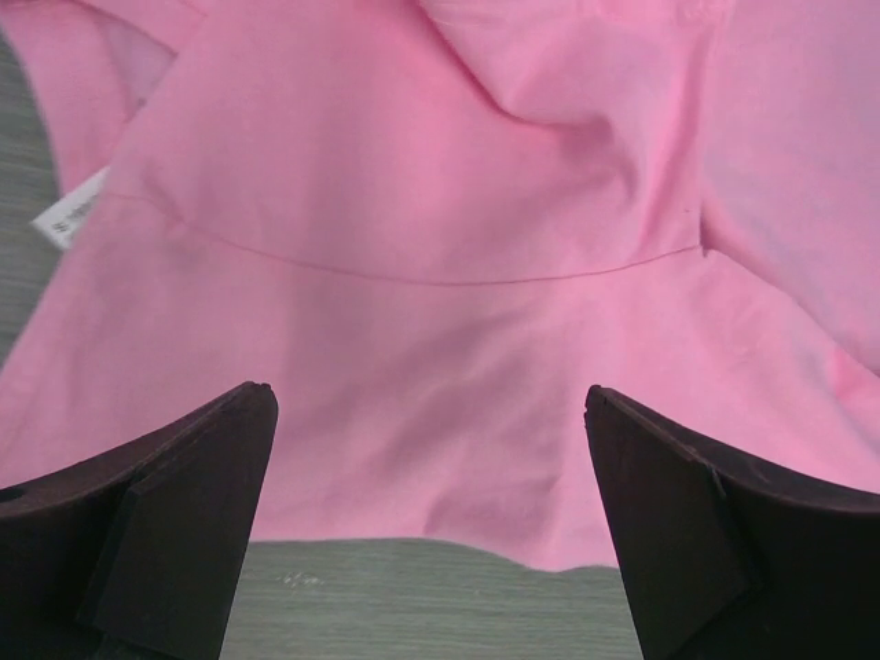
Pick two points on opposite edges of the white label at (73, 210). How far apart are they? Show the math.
True size: about 2.5 cm
Edge pixels: (46, 238), (102, 182)
Apparent size = sqrt((102 - 46)^2 + (238 - 182)^2) = 79 px
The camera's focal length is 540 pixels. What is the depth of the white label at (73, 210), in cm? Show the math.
Distance from the camera = focal length * true size / apparent size = 540 * 2.5 / 79 = 17.1 cm
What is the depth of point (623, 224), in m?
0.213
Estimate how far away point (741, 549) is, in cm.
7.5
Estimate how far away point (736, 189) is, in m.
0.221
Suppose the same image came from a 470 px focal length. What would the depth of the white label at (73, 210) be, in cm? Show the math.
Distance from the camera = focal length * true size / apparent size = 470 * 2.5 / 79 = 14.9 cm
